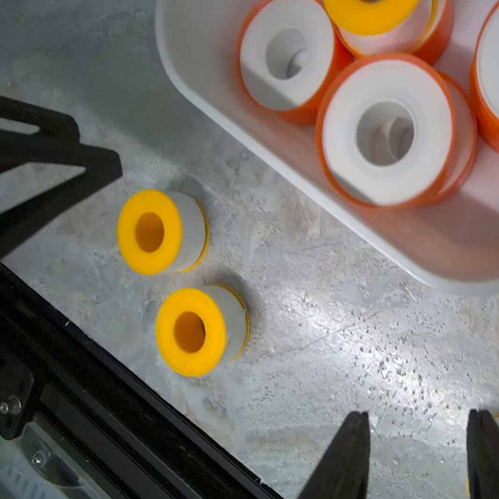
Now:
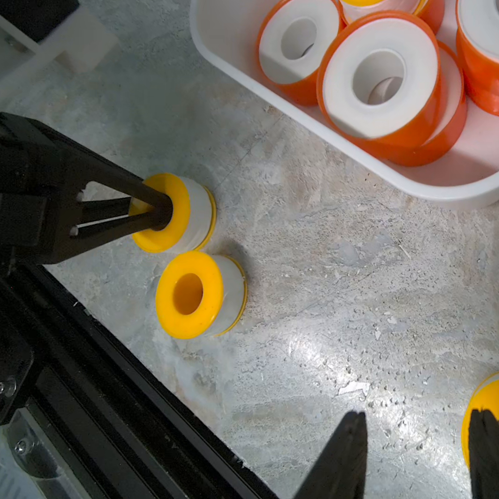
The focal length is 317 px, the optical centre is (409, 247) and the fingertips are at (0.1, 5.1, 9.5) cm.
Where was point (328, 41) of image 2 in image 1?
[323, 68]
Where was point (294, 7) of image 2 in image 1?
[278, 10]
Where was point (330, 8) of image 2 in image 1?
[322, 18]
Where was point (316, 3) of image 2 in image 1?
[304, 8]
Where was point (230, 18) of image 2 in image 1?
[203, 27]
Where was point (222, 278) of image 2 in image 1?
[223, 319]
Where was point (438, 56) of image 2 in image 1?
[452, 119]
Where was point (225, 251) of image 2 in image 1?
[222, 280]
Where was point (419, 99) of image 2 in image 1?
[431, 170]
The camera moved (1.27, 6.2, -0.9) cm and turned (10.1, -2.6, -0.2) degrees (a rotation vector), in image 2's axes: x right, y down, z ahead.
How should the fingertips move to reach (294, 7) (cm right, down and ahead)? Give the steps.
Match in image 1: (278, 10)
Lens distortion: small
With the camera's turn undone = (278, 10) rotated by (-10.1, 2.6, 0.2) degrees = (308, 90)
Parallax in y = 90 − 7 = 83 px
Pixels from centre = 90 − 247 = -157 px
Depth = (focal length × move down − pixels from centre × move ahead) ÷ parallax = (317 × 6.2 − (-157) × (-0.9)) ÷ 83 = (1965.4 − 141.3) ÷ 83 = 1824.1 ÷ 83 = 22.0 cm
Right of the camera ≈ -8.1 cm
Down from the camera ≈ -15.6 cm
From the fingertips = (right, down, depth) − fingertips = (-8.1, -15.6, 22.0) − (0.1, 5.1, 9.5) = (-8.2, -20.7, 12.5) cm
Is that point where the fingertips would close? no
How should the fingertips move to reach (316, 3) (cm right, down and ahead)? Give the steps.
Match in image 1: (304, 8)
Lens distortion: small
With the camera's turn undone = (304, 8) rotated by (-10.1, 2.6, 0.2) degrees = (330, 88)
Parallax in y = 88 − 3 = 85 px
Pixels from centre = 88 − 247 = -159 px
Depth = (focal length × move down − pixels from centre × move ahead) ÷ parallax = (317 × 6.2 − (-159) × (-0.9)) ÷ 85 = (1965.4 − 143.1) ÷ 85 = 1822.3 ÷ 85 = 21.4 cm
Right of the camera ≈ -6.4 cm
Down from the camera ≈ -15.4 cm
From the fingertips = (right, down, depth) − fingertips = (-6.4, -15.4, 21.4) − (0.1, 5.1, 9.5) = (-6.5, -20.5, 11.9) cm
Is that point where the fingertips would close? no
